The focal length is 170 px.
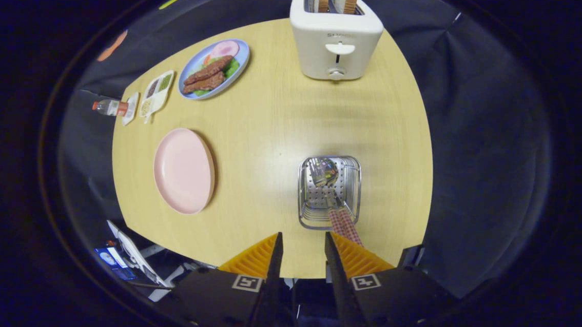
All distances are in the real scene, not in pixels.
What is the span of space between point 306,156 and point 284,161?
0.138 feet

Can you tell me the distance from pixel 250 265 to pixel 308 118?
28.5 cm

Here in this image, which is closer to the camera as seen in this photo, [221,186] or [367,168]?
[367,168]

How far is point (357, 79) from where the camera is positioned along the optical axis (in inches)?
11.31

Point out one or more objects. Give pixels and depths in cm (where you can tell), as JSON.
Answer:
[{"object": "wire cutlery holder", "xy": [329, 191]}, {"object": "table", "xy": [283, 145], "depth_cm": 30.8}, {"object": "spoon", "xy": [324, 172], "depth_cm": 27.3}, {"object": "pink plate", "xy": [183, 170], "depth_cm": 33.5}]

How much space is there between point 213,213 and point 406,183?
0.420 meters

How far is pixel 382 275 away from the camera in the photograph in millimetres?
58

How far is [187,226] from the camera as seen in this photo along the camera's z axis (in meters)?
0.341

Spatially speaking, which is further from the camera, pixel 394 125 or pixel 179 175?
pixel 179 175

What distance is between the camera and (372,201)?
0.922 ft

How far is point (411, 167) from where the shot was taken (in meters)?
0.271

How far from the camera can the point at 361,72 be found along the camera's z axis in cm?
24.5

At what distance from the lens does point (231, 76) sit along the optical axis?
0.286 metres

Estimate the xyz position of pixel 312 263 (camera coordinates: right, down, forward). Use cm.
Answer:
(4.0, 25.0, 29.4)

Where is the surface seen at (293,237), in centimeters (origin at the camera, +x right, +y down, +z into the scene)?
(0.1, 17.0, 30.1)

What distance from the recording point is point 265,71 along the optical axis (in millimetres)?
313

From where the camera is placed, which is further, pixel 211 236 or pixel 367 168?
pixel 211 236

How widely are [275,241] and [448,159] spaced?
3.065 feet
